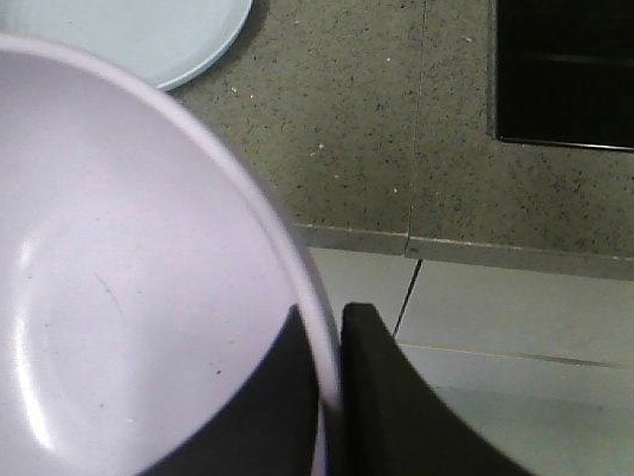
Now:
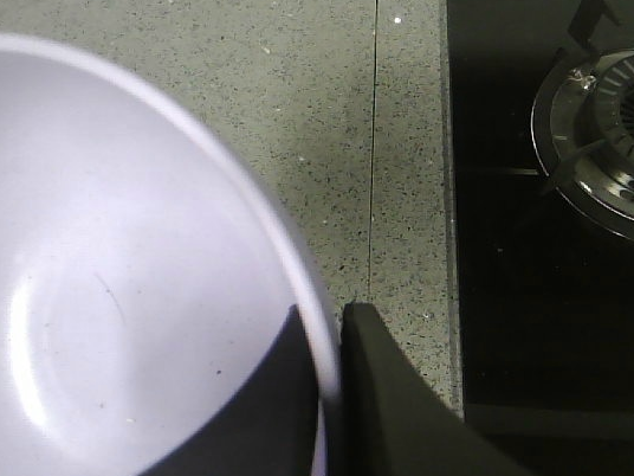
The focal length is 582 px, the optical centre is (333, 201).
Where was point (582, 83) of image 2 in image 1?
out of view
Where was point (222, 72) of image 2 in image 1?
out of view
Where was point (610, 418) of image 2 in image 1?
[610, 97]
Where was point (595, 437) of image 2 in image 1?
[597, 107]
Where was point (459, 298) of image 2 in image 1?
[497, 20]
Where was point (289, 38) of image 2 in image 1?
out of view
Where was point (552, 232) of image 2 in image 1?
out of view
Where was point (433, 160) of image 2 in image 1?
out of view
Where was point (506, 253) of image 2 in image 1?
out of view
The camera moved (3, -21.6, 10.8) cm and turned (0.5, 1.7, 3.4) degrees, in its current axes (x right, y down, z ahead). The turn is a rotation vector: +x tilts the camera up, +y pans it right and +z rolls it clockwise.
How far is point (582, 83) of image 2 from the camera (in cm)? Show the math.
Match in image 1: out of view, so can't triangulate
Depth by eye ≈ 44.6 cm
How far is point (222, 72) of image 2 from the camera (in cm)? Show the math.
Match in image 1: out of view, so can't triangulate
Depth by eye ≈ 47.2 cm
